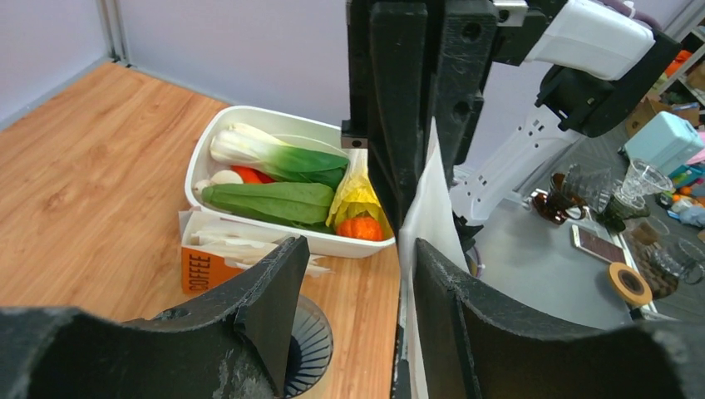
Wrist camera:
**Question:** Tell me the distance from the viewpoint to the surface at (x=32, y=238). Tell me briefly.
**Answer:** 19.3 inches or so.

**Question:** quick q: the surface at (x=323, y=288) farther from cam than the surface at (x=359, y=143)? Answer yes or no.
**Answer:** Yes

**Question:** If you measured from the camera, would the surface at (x=592, y=281) or the surface at (x=377, y=168) be closer? Tell me briefly.
**Answer:** Going with the surface at (x=377, y=168).

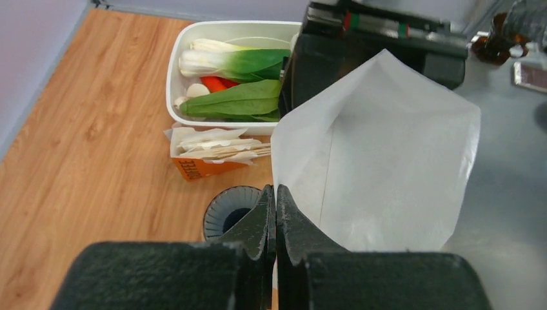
**Question:** Tell me the distance from the viewpoint to the surface at (x=311, y=72). Tell me briefly.
**Answer:** 5.5 inches or so.

**Question:** quick q: the surface at (x=36, y=289) farther from cam than the surface at (x=257, y=29)? Answer yes or no.
**Answer:** No

**Question:** If you measured from the camera, would the surface at (x=220, y=148) or the surface at (x=225, y=225) be closer? Tell me briefly.
**Answer:** Going with the surface at (x=225, y=225).

